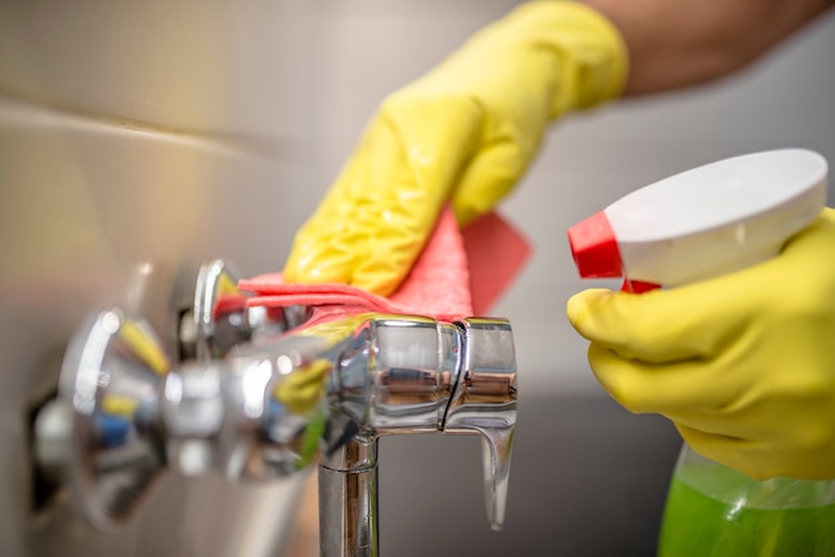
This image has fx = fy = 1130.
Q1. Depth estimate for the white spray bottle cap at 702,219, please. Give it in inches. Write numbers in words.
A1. eighteen inches

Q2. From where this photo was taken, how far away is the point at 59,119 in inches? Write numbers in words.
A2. eighteen inches

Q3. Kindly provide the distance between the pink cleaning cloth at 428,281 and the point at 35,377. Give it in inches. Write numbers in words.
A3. twelve inches

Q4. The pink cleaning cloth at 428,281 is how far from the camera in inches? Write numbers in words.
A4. twenty-seven inches

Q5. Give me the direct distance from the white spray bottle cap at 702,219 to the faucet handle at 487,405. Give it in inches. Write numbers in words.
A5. five inches

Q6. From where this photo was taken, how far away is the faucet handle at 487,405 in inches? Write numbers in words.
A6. nineteen inches

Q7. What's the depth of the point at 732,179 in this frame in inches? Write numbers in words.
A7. nineteen inches

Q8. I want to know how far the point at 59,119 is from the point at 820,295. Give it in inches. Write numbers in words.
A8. thirteen inches

